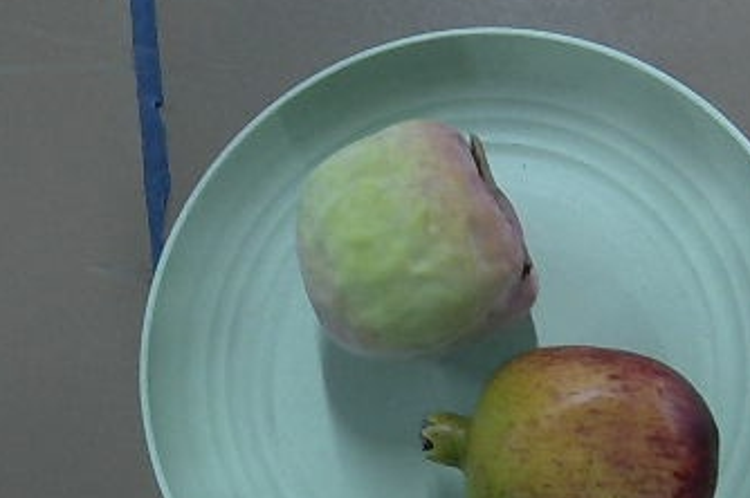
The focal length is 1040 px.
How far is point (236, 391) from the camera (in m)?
0.366
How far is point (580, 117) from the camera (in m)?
0.365
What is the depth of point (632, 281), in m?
0.363
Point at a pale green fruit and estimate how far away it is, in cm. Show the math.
Location: (414, 261)
Endpoints: (364, 137), (450, 349)
Apparent span = √((450 − 364)² + (349 − 137)²) = 229 px
Real span ≈ 6.8 cm
Depth = focal length × real span ÷ apparent span = 1040 × 6.8 ÷ 229 = 30.9 cm
